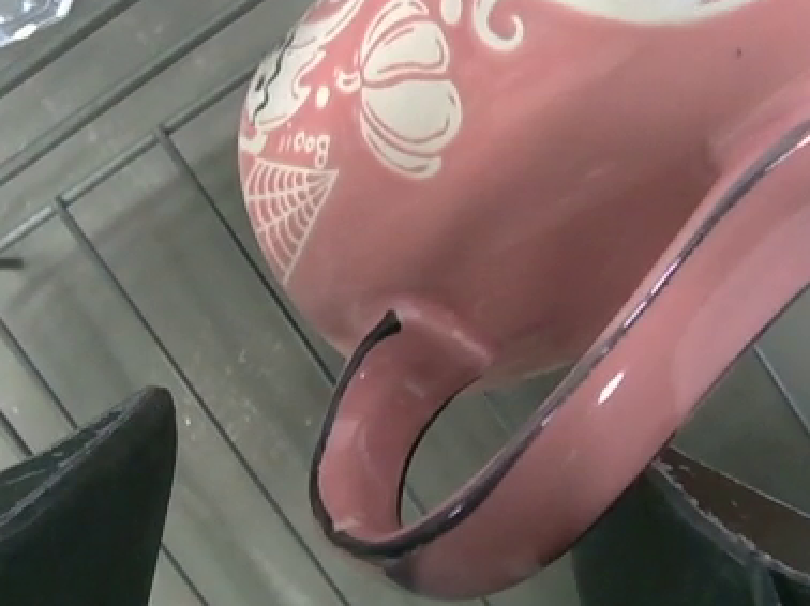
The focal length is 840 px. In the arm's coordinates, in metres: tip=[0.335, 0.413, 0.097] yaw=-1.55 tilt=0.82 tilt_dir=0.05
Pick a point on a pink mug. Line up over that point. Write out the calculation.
Pink mug: at (708, 39)
Going straight down, the gripper lands at: (364, 405)
Offset right in the picture ≈ 0.038 m
Offset up in the picture ≈ 0.050 m
Picture right, in the arm's axes = (cos(yaw), sin(yaw)) = (cos(-1.55), sin(-1.55)) = (0.021, -1.000)
Picture up, in the arm's axes = (-sin(yaw), cos(yaw)) = (1.000, 0.021)
Move = offset right * picture right + offset up * picture up = 0.038 * (0.021, -1.000) + 0.050 * (1.000, 0.021) = (0.051, -0.037) m
New position = tip + move = (0.335, 0.413) + (0.051, -0.037) = (0.386, 0.376) m
Length of the move = sqrt(0.051^2 + (-0.037)^2) = 0.063 m
Lined up before moving (within 0.02 m)? 0.063 >= 0.02, so no
